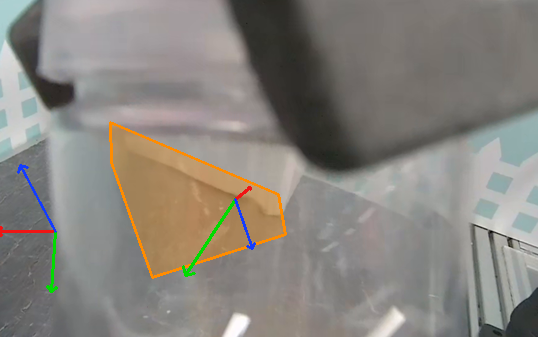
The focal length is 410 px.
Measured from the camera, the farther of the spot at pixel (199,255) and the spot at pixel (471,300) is the spot at pixel (471,300).
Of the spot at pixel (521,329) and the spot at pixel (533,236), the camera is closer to the spot at pixel (521,329).
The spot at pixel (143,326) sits 6 centimeters from the camera.
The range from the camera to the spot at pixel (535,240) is 72 centimeters.
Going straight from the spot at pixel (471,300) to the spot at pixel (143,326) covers 62 centimeters.
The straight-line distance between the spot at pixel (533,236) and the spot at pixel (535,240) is 1 centimeter.
